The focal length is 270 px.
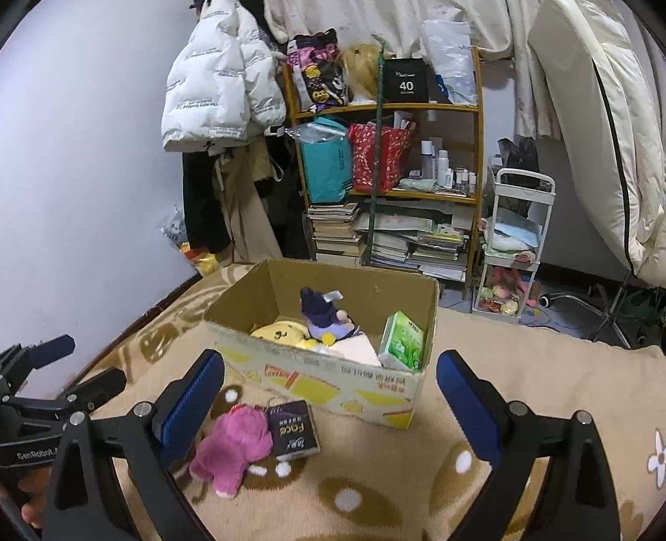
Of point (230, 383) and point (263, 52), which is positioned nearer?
point (230, 383)

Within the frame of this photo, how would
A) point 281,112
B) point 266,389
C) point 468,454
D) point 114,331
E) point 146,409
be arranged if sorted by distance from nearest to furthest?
point 146,409, point 468,454, point 266,389, point 281,112, point 114,331

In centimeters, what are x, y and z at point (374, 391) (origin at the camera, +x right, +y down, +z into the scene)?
(3.7, 10.9, 22.4)

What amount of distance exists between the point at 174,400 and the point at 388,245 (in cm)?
104.4

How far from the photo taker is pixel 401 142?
84.7cm

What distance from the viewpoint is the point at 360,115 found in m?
0.859

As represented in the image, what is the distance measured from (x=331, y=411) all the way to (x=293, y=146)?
1.134m

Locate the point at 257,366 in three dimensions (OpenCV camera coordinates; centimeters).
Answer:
(-8.4, 10.7, 27.8)

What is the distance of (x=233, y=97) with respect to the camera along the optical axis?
2.202 ft

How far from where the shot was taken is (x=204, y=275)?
117.8 cm

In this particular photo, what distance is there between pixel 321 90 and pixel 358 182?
0.383m

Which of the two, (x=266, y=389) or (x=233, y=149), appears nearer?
(x=266, y=389)

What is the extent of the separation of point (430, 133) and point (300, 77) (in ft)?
1.900

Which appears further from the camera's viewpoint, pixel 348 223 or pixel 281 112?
pixel 348 223

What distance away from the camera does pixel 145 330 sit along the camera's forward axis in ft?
1.512

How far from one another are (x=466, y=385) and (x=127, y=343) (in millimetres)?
558

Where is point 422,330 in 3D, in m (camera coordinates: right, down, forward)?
(0.120, 0.081, 0.340)

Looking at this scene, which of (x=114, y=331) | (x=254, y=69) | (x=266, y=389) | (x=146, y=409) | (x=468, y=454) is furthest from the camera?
(x=114, y=331)

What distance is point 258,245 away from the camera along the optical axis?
3.847ft

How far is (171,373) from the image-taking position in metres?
0.338

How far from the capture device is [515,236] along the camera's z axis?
70.3cm

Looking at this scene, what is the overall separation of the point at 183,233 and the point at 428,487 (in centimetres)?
121.0

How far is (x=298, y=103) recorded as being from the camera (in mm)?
878
